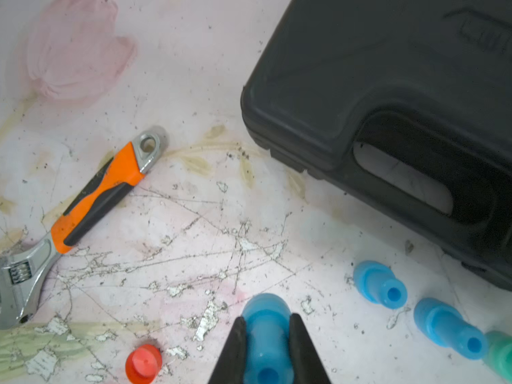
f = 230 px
Camera distance of the blue stamp near [267, 351]? A rough figure will do.
78 millimetres

